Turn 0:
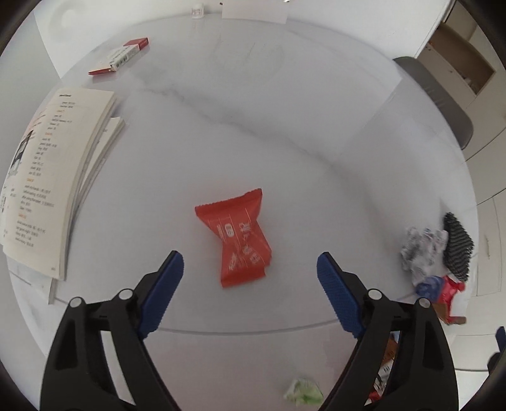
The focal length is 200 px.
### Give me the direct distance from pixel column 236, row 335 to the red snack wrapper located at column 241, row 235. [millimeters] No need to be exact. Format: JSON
{"answer_mm": 91}

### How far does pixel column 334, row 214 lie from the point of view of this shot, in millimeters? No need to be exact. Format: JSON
{"answer_mm": 190}

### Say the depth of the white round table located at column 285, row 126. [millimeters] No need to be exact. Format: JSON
{"answer_mm": 222}

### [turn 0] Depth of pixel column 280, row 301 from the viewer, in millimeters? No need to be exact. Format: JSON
{"answer_mm": 157}

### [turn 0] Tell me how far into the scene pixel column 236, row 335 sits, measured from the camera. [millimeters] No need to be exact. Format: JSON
{"answer_mm": 143}

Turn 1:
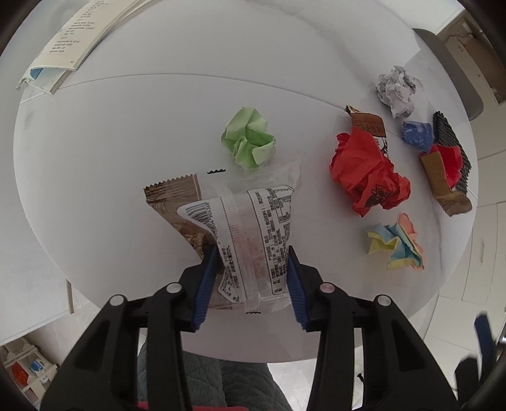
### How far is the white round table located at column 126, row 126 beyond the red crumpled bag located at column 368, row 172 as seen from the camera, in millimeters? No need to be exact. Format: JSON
{"answer_mm": 21}

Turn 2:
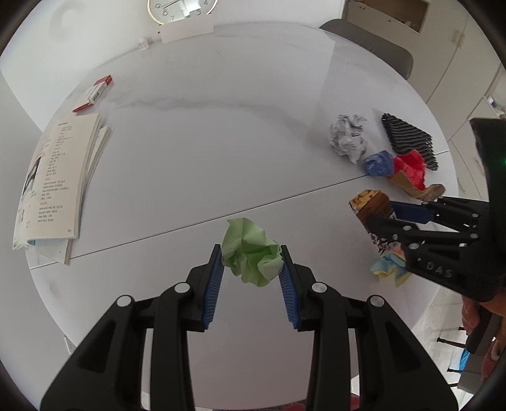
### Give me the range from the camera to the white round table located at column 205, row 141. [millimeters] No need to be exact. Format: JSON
{"answer_mm": 259}

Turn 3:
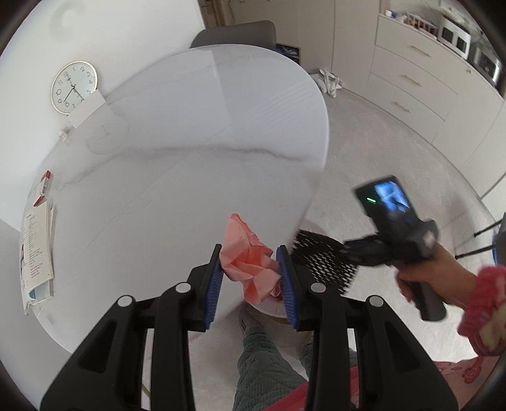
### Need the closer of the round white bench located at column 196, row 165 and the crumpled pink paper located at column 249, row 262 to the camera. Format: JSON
{"answer": "crumpled pink paper"}

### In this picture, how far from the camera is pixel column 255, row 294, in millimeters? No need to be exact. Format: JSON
{"answer_mm": 99}

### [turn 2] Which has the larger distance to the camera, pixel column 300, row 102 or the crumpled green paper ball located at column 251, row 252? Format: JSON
{"answer": "pixel column 300, row 102"}

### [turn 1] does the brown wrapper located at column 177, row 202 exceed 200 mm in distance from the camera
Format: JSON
{"answer": false}

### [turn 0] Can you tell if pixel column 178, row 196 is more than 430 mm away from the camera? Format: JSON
{"answer": false}

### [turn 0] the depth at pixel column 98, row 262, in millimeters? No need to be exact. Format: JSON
{"answer_mm": 147}

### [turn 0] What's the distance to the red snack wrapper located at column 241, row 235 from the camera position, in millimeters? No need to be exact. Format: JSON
{"answer_mm": 149}

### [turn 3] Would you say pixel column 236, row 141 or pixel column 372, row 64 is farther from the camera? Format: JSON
{"answer": "pixel column 372, row 64"}

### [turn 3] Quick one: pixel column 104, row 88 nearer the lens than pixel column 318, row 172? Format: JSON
{"answer": false}

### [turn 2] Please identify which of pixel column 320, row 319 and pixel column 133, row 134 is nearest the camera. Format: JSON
{"answer": "pixel column 320, row 319"}

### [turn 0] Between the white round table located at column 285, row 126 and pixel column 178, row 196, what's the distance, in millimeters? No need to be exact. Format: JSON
{"answer_mm": 148}

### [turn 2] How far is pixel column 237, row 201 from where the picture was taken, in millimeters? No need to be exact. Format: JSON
{"answer_mm": 224}

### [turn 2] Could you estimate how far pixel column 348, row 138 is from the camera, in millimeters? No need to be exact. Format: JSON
{"answer_mm": 213}

